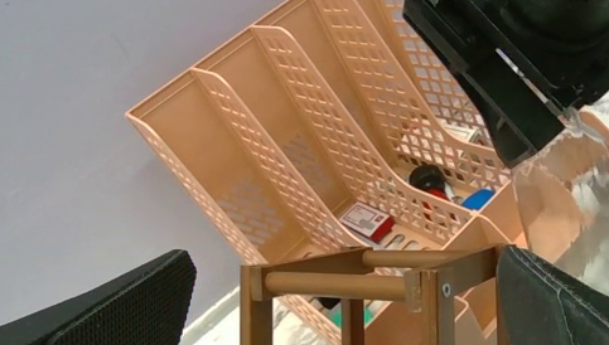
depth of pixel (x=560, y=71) 23.8 cm
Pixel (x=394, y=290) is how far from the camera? 26.8 cm
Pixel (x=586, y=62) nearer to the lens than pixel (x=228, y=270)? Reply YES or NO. YES
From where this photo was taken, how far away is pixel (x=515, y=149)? 29.3 cm
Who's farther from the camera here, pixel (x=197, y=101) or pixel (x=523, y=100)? pixel (x=197, y=101)
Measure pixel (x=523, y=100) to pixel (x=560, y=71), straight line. 2.3 cm
